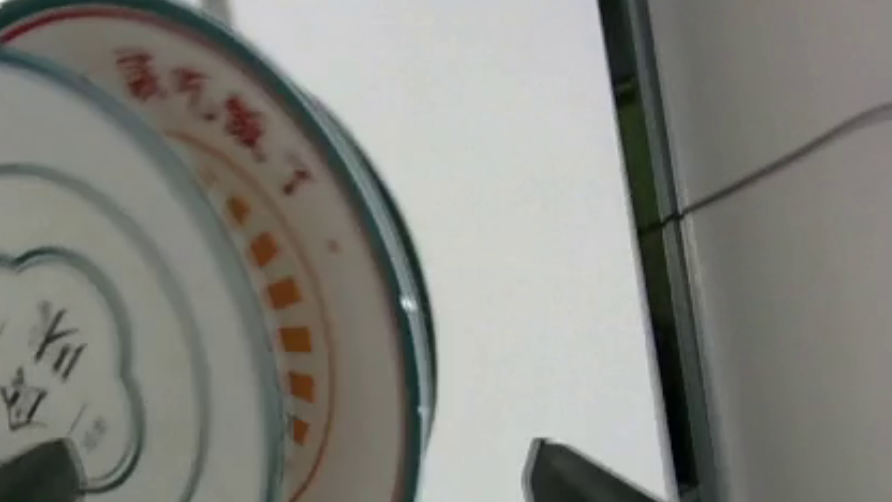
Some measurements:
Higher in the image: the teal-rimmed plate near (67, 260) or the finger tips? The teal-rimmed plate near (67, 260).
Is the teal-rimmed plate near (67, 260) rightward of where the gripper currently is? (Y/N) N
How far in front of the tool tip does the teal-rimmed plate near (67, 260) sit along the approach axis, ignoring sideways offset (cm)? Approximately 6.7cm.
